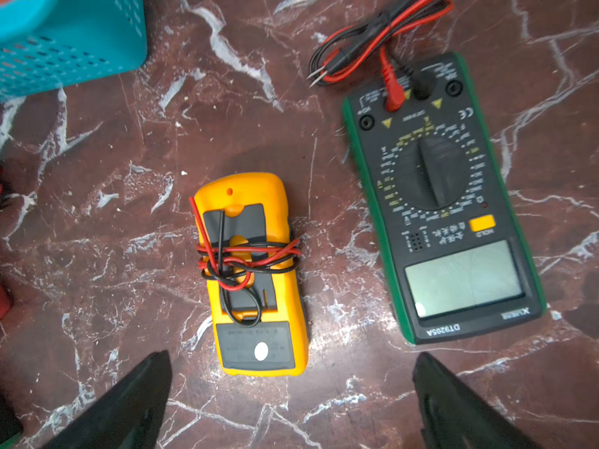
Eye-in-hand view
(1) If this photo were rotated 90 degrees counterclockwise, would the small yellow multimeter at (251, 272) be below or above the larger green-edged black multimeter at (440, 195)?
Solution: below
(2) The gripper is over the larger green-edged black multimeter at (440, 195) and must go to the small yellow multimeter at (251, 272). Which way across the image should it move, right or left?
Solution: left
